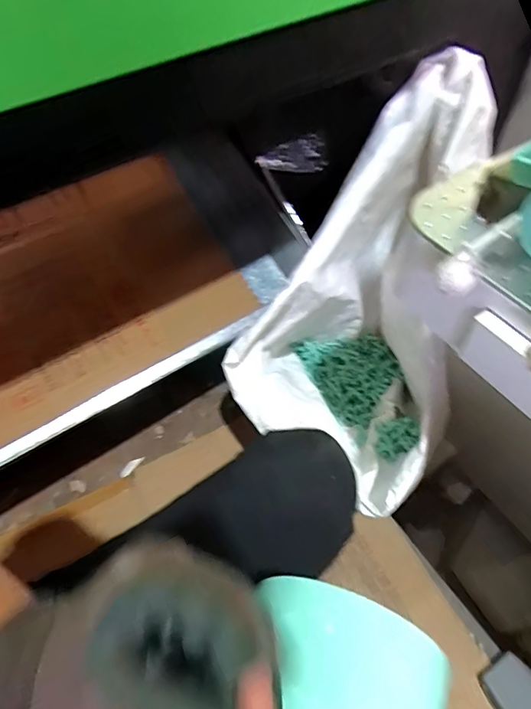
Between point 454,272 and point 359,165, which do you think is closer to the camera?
point 454,272

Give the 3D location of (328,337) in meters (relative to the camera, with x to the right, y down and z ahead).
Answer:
(0.144, -0.039, 1.004)

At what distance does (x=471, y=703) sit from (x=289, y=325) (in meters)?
0.669

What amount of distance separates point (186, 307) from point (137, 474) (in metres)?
0.381

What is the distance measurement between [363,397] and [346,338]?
142mm

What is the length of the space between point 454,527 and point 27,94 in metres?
1.052

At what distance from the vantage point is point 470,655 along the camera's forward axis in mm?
706

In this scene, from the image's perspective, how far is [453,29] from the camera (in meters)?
0.781

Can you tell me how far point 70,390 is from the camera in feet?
2.964

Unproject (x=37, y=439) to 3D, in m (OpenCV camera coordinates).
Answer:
(-0.365, 0.137, 0.707)

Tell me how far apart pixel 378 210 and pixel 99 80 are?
23.03 inches

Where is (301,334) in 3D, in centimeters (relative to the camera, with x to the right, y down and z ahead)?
(8.0, -4.4, 99.5)

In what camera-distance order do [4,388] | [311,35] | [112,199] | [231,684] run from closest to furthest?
[231,684], [311,35], [4,388], [112,199]

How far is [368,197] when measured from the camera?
0.759 m

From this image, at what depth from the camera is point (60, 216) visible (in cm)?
95.4

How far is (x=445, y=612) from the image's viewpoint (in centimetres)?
72.8

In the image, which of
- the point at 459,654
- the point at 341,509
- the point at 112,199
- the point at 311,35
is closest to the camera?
the point at 341,509

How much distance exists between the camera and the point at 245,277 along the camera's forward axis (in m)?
1.051

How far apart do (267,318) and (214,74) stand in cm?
35.8

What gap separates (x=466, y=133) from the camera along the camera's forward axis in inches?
31.35

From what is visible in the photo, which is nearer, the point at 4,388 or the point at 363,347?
the point at 4,388

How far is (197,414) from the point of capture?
40.12 inches

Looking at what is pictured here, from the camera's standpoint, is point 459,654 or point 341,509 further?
point 459,654
